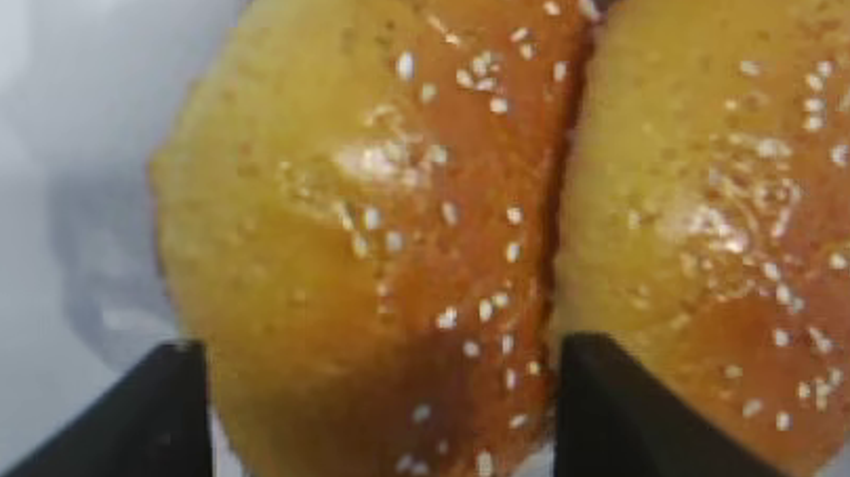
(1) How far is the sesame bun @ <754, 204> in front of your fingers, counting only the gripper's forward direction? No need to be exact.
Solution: Something like 0.02 meters.
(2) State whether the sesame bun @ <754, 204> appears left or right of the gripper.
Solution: For the sesame bun @ <754, 204>, it's right.
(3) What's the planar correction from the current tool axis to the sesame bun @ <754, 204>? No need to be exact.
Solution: The gripper should go 0.05 meters to the right and 0.02 meters up.
